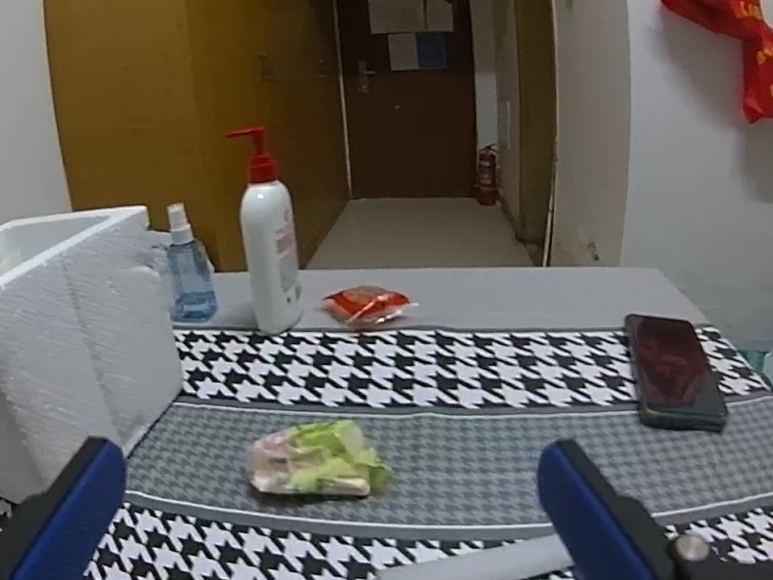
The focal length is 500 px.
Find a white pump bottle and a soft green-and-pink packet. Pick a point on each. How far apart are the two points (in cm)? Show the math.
White pump bottle: pixel (269, 258), depth ≈ 46.1 cm
Soft green-and-pink packet: pixel (317, 460), depth ≈ 29.3 cm
Offset across the image ≈ 14.5 cm
Depth offset = 46.1 - 29.3 = 16.8 cm
Distance = √(offset across the image² + depth offset²) = √(14.5² + 16.8²) = 22.2 cm
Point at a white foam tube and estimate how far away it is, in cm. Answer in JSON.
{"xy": [471, 573], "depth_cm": 21.7}
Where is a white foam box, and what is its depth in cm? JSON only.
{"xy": [39, 348], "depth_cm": 25.0}
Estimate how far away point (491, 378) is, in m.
0.389
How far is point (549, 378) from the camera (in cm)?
37.9
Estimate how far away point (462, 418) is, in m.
0.347
